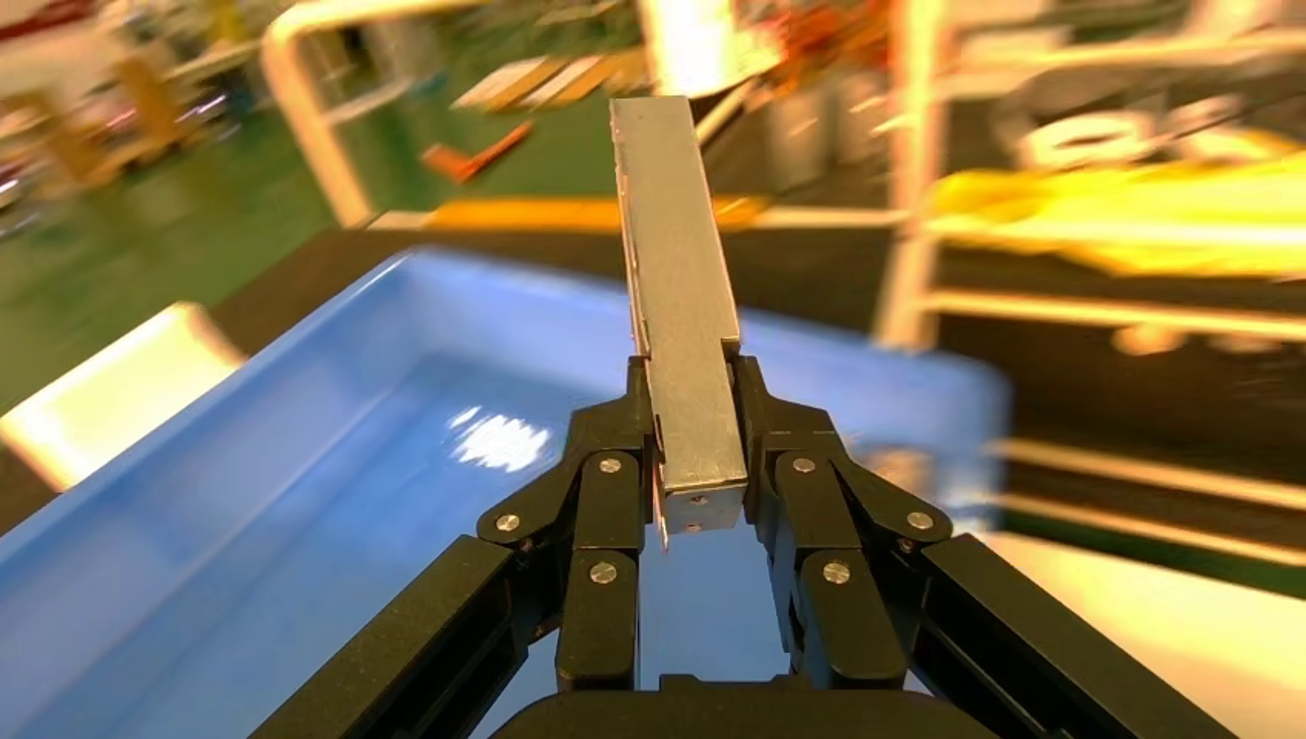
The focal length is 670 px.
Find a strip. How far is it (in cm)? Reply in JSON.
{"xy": [675, 277], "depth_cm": 17.2}
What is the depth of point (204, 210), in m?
3.808
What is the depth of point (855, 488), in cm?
11.4
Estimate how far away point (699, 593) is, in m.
0.307
